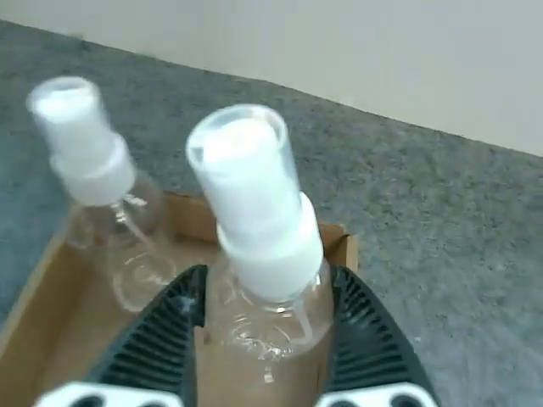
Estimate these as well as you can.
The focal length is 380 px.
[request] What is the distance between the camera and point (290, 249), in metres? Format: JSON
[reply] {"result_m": 0.097}
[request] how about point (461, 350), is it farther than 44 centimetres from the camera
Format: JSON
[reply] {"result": false}
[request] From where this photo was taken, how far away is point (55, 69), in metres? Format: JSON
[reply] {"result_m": 0.321}
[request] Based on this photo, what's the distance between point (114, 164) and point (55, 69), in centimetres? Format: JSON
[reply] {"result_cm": 25.1}
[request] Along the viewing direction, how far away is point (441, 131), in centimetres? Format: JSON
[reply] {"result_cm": 33.7}
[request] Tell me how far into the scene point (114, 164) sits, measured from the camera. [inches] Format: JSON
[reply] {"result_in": 5.2}
